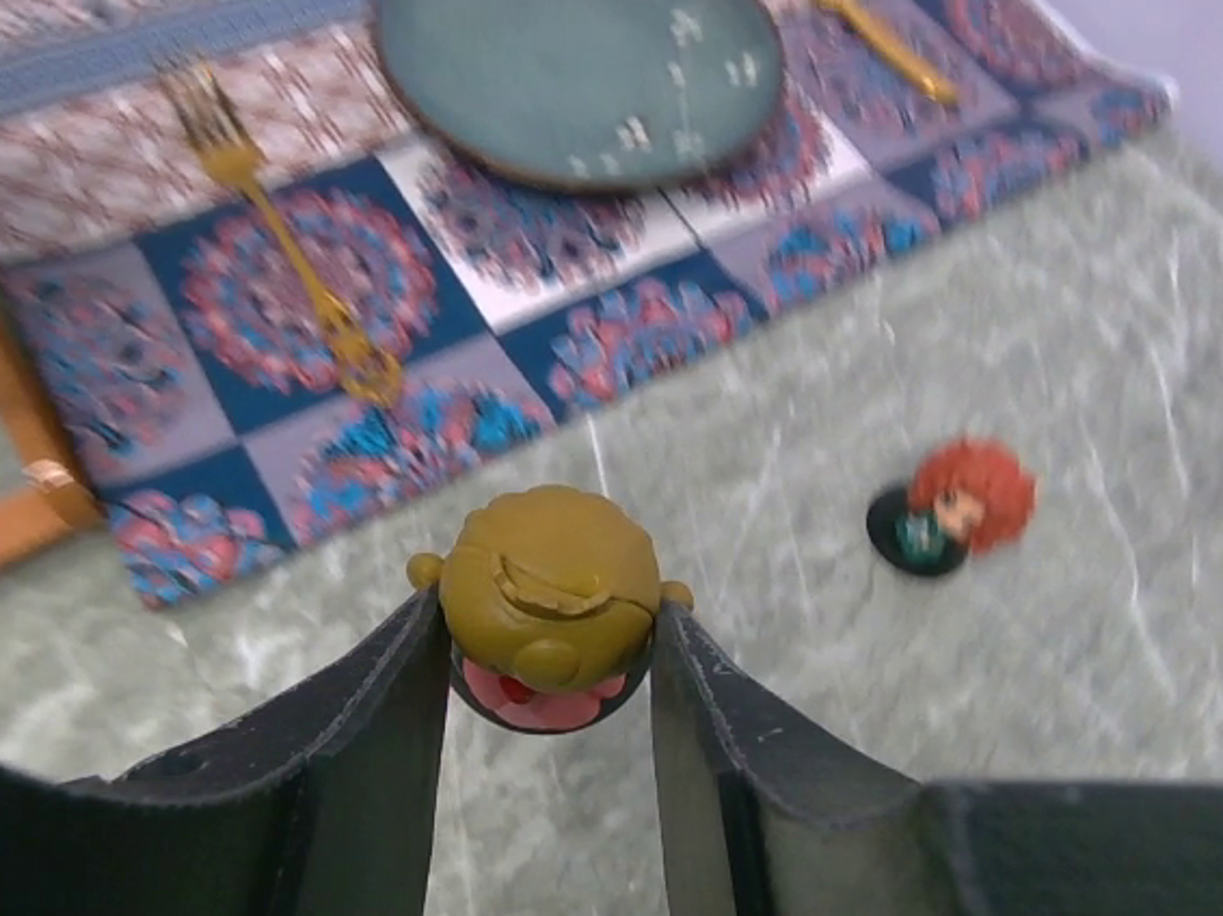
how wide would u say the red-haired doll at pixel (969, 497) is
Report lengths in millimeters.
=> Something like 44 millimeters.
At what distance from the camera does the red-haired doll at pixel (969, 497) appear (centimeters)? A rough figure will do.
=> Maybe 32 centimeters.
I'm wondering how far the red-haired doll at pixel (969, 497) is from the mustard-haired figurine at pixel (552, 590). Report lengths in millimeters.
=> Estimated: 243 millimeters.
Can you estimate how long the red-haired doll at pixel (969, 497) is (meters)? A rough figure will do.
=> Approximately 0.06 meters.
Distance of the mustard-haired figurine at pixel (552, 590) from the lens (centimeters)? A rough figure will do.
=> I'd estimate 13 centimeters.
